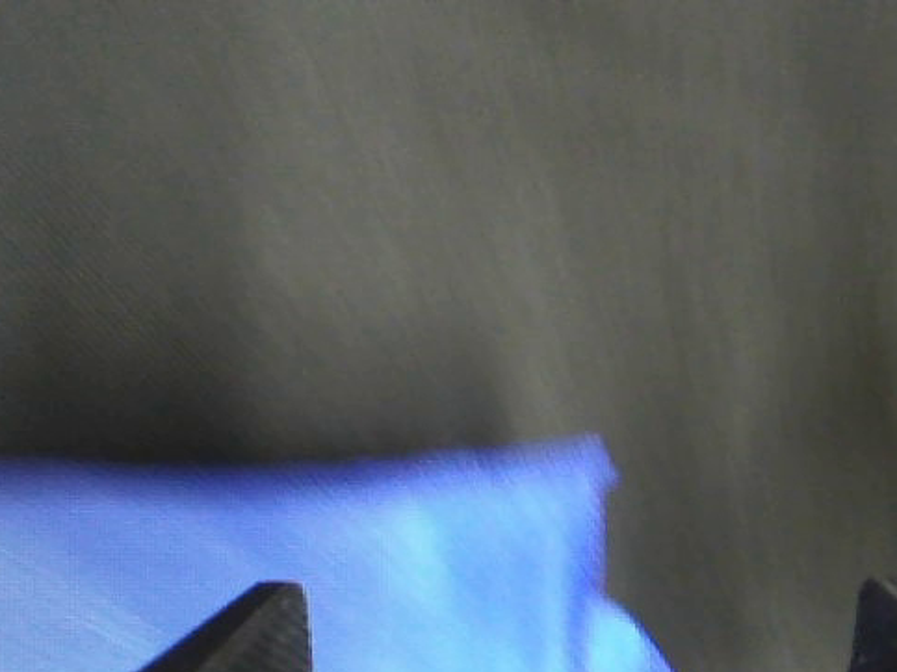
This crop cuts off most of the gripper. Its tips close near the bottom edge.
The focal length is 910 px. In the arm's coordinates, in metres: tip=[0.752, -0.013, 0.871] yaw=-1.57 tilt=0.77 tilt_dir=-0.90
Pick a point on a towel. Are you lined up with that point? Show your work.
Towel: pixel (420, 633)
Where the gripper would land if lowered straight down: (251, 569)
Offset right in the picture ≈ 0.046 m
Offset up in the picture ≈ -0.019 m
Picture right, in the arm's axes = (cos(yaw), sin(yaw)) = (cos(-1.57), sin(-1.57)) = (0.001, -1.000)
Picture up, in the arm's axes = (-sin(yaw), cos(yaw)) = (1.000, 0.001)
Move = offset right × picture right + offset up × picture up = 0.046 × (0.001, -1.000) + (-0.019) × (1.000, 0.001) = (-0.019, -0.046) m
Target = tip + move = (0.752, -0.013) + (-0.019, -0.046) = (0.733, -0.059) m
Distance to move = √((-0.019)² + (-0.046)²) = 0.050 m
Lined up (within 0.02 m)? 0.050 ≥ 0.02, so no
